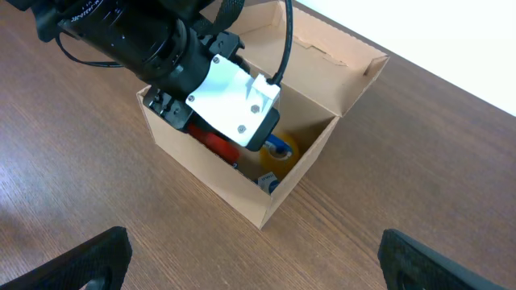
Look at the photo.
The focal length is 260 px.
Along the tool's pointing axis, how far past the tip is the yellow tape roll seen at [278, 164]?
24.2 centimetres.

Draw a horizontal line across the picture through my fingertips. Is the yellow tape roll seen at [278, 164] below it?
No.

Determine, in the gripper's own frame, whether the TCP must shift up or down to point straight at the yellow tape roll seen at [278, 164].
Down.

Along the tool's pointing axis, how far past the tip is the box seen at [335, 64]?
33.1 centimetres.

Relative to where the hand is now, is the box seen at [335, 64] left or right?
Right.

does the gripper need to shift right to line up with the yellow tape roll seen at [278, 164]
Yes.

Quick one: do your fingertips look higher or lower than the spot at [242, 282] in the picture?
Higher.

